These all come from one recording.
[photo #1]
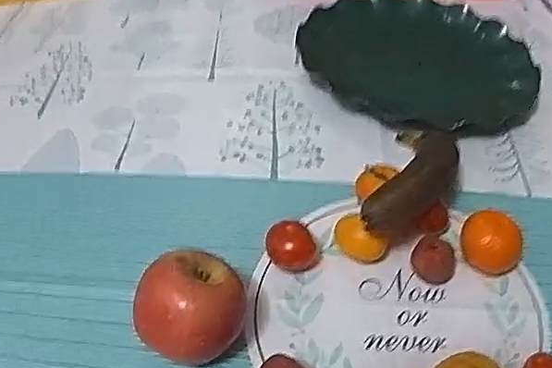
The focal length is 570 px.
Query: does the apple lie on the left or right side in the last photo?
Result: left
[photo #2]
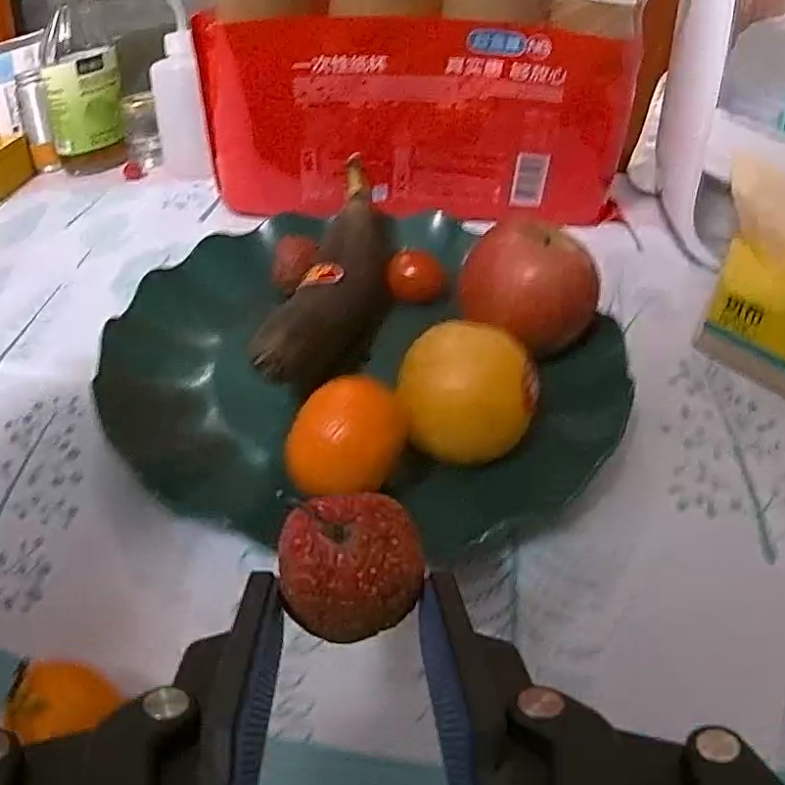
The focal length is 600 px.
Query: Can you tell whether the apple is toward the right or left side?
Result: right
